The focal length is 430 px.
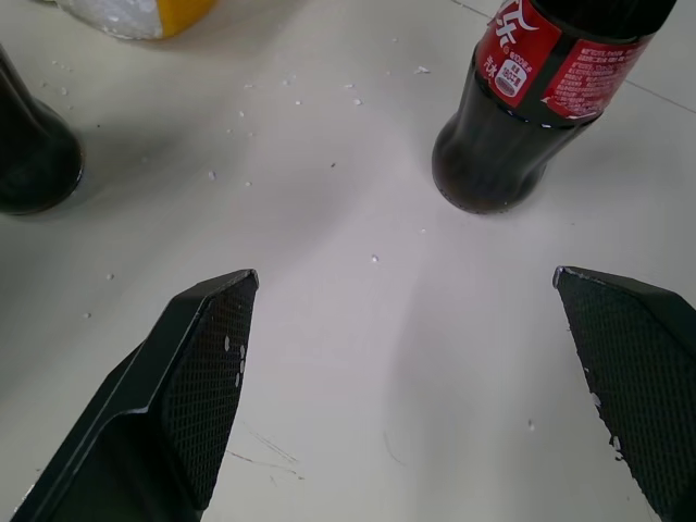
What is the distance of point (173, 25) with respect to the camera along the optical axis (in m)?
0.249

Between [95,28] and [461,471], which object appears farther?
[95,28]

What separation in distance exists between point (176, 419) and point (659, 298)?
82 millimetres

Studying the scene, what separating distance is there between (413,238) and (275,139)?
0.098m

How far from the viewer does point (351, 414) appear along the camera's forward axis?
0.642 feet

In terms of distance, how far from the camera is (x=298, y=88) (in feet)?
0.870

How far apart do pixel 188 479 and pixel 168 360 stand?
1.8 cm

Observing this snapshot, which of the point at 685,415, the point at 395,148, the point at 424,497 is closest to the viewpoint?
the point at 685,415

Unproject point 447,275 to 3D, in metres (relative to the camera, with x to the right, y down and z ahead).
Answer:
(0.056, 0.008, 0.227)

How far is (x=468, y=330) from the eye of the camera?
216mm

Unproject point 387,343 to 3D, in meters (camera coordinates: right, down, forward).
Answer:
(0.022, 0.040, 0.210)

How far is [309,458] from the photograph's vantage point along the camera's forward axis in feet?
0.611

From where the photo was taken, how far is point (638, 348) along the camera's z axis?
0.073m

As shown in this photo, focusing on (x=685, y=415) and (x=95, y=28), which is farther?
(x=95, y=28)

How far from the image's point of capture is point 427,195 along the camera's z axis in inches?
9.66

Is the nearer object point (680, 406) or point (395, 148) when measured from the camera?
point (680, 406)

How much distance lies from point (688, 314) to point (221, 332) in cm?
8.0

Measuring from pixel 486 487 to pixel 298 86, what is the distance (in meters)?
0.241

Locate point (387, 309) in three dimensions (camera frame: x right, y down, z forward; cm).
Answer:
(2.3, 2.4, 21.7)

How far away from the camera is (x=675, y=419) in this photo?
2.56 inches

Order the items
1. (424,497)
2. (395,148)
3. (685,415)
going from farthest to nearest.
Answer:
(395,148) > (424,497) > (685,415)

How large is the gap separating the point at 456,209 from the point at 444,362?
8.7 cm

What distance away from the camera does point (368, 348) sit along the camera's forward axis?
0.683 feet
